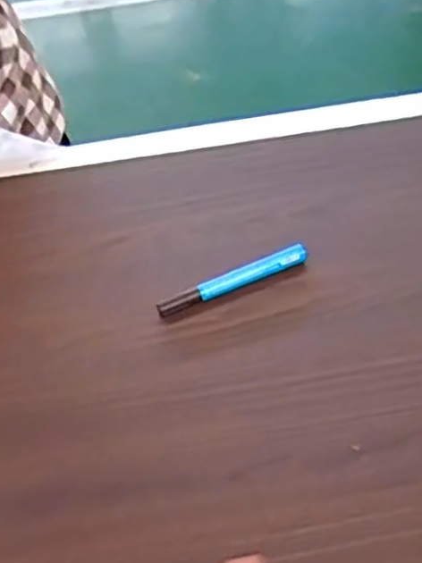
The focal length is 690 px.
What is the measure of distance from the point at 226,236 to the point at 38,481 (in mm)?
331

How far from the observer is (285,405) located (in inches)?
24.22

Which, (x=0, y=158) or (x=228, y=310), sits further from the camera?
(x=0, y=158)

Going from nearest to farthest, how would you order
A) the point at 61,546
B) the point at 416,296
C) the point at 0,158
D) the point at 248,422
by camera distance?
the point at 61,546 → the point at 248,422 → the point at 416,296 → the point at 0,158

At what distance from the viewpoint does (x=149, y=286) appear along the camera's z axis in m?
0.73

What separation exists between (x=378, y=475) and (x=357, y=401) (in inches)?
2.86

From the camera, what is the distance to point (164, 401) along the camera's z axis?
616mm

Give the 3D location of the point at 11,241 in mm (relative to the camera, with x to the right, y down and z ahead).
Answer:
(-220, -43, 763)

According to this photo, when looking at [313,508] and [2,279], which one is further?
[2,279]

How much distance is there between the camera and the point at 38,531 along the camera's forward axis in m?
0.55

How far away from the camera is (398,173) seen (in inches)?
31.48

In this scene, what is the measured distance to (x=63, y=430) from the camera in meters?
0.60

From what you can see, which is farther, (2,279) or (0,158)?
(0,158)

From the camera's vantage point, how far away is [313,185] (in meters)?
0.80

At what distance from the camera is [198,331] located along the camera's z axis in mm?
672

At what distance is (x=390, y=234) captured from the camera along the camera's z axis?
74.1cm

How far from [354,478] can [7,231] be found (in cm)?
45.8

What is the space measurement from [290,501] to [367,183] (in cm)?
39.9

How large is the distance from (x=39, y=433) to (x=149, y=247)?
0.825 ft

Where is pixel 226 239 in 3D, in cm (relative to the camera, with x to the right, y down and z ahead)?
(1.7, -4.5, 76.0)

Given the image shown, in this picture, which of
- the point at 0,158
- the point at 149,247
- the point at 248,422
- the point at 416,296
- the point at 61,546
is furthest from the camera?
the point at 0,158

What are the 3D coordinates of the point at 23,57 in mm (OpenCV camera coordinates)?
(-298, -354, 1124)

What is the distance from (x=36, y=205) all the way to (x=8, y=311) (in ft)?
0.44
